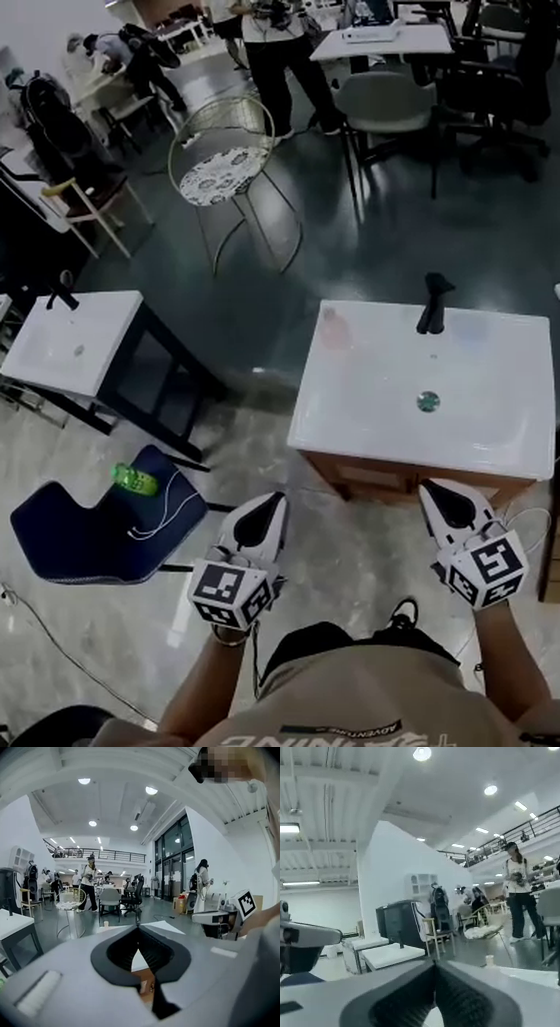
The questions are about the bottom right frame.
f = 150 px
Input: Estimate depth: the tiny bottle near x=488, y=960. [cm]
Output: 48.8
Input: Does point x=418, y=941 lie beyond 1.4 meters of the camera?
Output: yes
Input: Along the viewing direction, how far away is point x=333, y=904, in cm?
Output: 471.2
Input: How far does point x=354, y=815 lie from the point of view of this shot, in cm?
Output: 239.1
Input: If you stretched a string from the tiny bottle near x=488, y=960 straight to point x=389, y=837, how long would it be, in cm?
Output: 401.7
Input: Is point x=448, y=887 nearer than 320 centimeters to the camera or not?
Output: no
